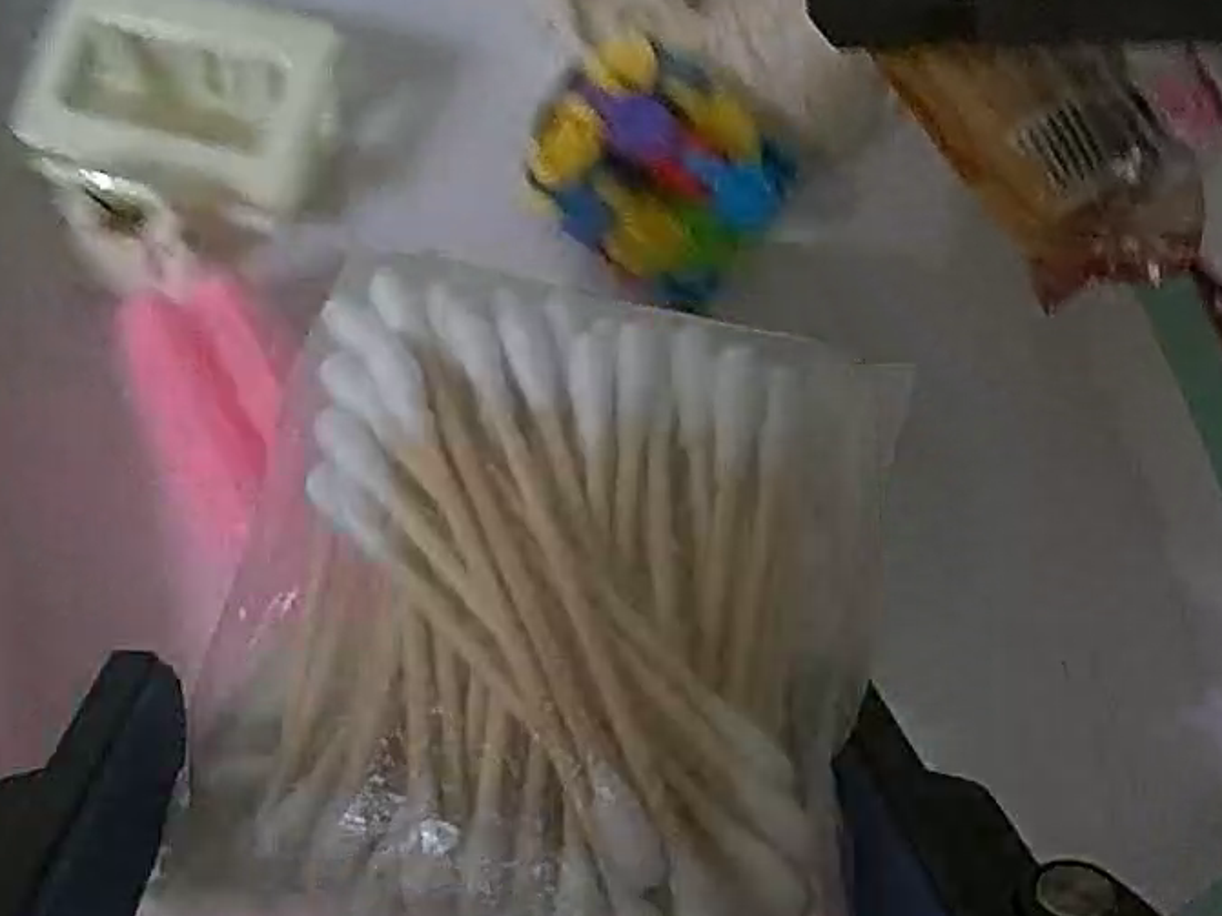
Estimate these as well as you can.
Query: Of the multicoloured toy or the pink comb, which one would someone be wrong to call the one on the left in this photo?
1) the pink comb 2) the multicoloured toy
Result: 2) the multicoloured toy
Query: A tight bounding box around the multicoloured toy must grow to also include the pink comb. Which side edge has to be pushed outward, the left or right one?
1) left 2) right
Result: 1) left
